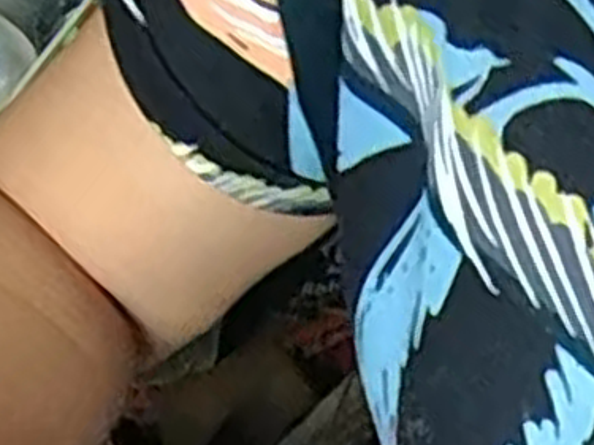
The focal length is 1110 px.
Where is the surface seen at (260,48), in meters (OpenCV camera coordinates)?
(-0.009, -0.043, 0.272)

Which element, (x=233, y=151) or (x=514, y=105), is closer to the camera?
(x=514, y=105)

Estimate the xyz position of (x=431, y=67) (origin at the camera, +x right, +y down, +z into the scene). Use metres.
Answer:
(0.029, -0.034, 0.241)

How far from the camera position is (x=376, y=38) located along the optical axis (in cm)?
24.0

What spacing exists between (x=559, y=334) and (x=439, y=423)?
3.9 centimetres

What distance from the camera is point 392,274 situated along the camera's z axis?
0.872 ft

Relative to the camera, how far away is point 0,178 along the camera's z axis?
0.342 meters

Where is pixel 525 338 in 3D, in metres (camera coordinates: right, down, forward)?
(0.049, 0.025, 0.234)

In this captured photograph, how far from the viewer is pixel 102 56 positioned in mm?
340

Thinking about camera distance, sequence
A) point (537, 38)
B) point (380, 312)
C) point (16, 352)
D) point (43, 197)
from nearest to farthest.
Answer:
point (537, 38) → point (380, 312) → point (16, 352) → point (43, 197)

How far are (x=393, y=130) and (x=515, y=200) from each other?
37mm

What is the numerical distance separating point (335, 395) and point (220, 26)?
74.1 centimetres

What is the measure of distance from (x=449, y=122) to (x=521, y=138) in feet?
0.052

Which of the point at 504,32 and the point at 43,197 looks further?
the point at 43,197

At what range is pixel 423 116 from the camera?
0.801ft

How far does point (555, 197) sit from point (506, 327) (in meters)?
0.031

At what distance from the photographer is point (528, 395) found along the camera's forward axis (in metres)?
0.236

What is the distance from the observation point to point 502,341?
238 mm

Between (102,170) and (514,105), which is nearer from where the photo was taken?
(514,105)

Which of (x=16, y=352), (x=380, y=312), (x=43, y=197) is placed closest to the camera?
(x=380, y=312)

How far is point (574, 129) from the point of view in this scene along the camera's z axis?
0.714 ft

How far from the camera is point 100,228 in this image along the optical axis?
0.341m

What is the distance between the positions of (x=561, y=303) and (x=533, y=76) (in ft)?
0.157
